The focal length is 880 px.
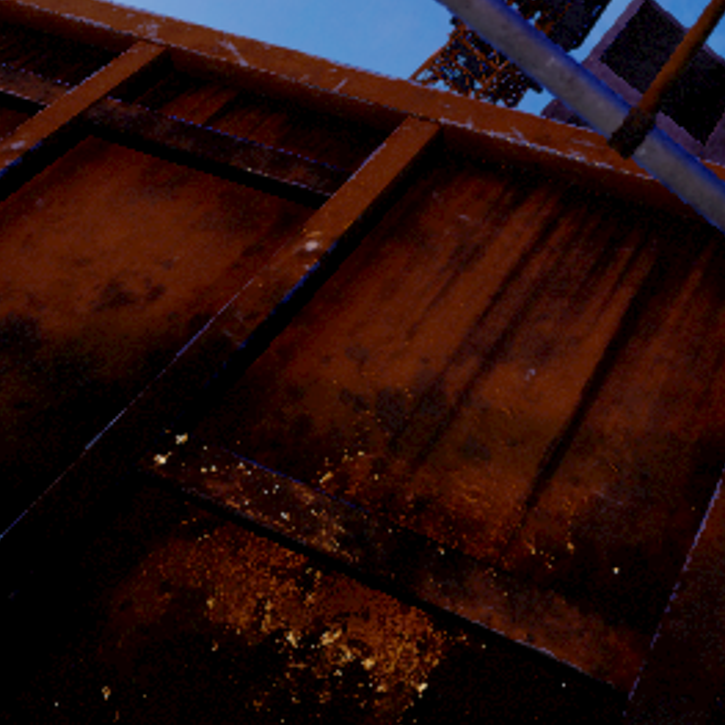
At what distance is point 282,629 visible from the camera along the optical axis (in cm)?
136

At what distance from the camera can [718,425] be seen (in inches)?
55.9

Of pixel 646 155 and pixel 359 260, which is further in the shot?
pixel 359 260

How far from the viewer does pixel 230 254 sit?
192 cm

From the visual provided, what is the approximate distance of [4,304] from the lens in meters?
1.94

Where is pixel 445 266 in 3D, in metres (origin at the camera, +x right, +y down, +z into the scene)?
(0.18, -0.20, 1.79)

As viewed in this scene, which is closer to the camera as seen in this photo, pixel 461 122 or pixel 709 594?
pixel 709 594

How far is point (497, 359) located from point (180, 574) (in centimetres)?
63

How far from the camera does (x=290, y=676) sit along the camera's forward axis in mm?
1309

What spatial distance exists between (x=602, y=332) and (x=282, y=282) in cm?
62

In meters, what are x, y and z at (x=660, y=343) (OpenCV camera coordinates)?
(0.55, -0.04, 1.56)

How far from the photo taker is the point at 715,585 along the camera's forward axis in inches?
46.2

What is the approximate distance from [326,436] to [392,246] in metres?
0.48

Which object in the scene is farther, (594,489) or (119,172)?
(119,172)

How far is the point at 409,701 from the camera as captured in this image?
1245 mm

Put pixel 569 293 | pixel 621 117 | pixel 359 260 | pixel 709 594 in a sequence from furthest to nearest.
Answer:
pixel 359 260, pixel 569 293, pixel 709 594, pixel 621 117

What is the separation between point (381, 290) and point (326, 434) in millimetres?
348

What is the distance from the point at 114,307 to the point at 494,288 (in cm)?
74

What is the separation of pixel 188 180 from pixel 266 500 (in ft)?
3.06

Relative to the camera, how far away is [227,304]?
1742 millimetres

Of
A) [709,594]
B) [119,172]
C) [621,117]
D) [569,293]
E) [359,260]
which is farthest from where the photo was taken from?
[119,172]

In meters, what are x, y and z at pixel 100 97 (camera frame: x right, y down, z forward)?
(-0.58, -0.62, 2.27)

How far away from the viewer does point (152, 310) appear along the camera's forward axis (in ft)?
6.09
